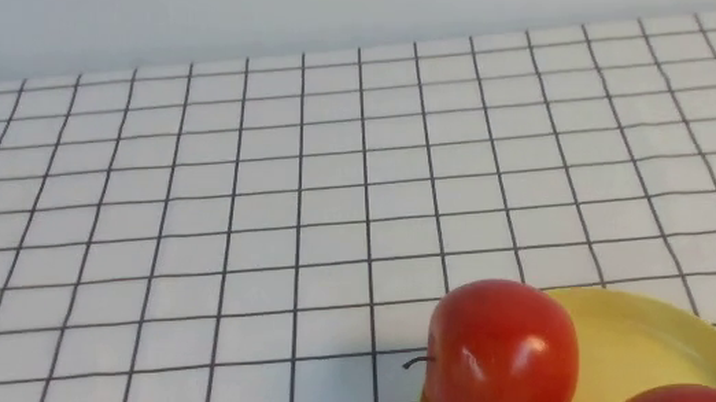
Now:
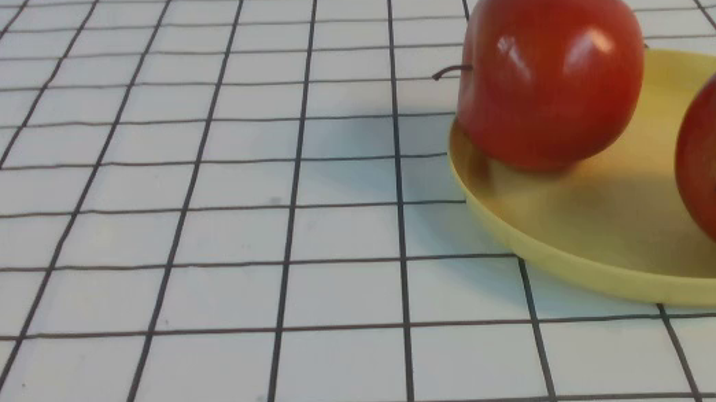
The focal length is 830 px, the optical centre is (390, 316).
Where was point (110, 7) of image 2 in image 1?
[114, 211]
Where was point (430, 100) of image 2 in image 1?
[404, 332]
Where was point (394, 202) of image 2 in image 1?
out of view
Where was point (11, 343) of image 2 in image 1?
out of view
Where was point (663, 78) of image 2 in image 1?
[606, 311]
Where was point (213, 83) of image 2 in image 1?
[213, 315]
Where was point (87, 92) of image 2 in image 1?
[103, 331]
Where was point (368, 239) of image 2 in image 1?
out of view
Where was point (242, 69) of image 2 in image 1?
[237, 294]
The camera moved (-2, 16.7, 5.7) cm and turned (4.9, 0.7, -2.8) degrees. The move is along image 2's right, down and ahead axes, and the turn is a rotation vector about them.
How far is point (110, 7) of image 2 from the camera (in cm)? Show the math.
In image 1: (114, 211)
Lens distortion: small
Without the rotation = (114, 211) rotated by (-4.9, -0.7, 2.8) degrees = (109, 269)
Shift in y = 269 - 7 = 262 px
Pixels from centre = 269 - 316 = -47 px
Depth = (focal length * move down - pixels from centre * move ahead) / shift = (830 * 16.7 - (-47) * 5.7) / 262 = (13861 - (-267.9)) / 262 = 14128.9 / 262 = 53.9 cm
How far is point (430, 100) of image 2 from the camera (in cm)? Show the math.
In image 1: (404, 332)
Lens distortion: small
Without the rotation = (404, 332) rotated by (-4.9, -0.7, 2.8) degrees = (391, 404)
Shift in y = 404 - 100 = 304 px
Pixels from centre = 404 - 316 = 88 px
Depth = (focal length * move down - pixels from centre * move ahead) / shift = (830 * 16.7 - 88 * 5.7) / 304 = (13861 - 501.6) / 304 = 13359.4 / 304 = 43.9 cm
